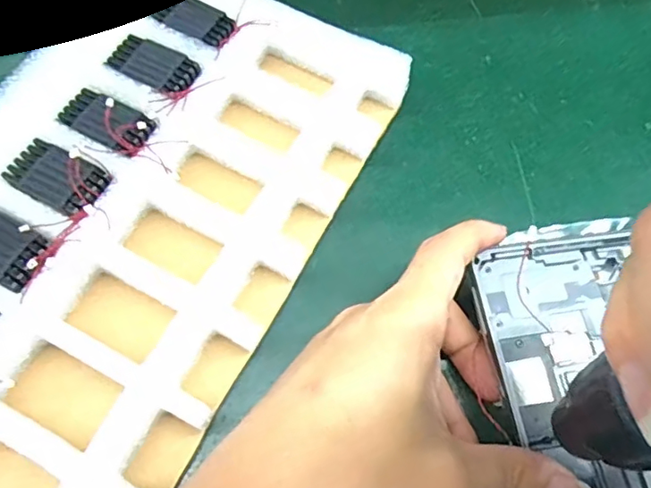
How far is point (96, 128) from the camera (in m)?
0.23
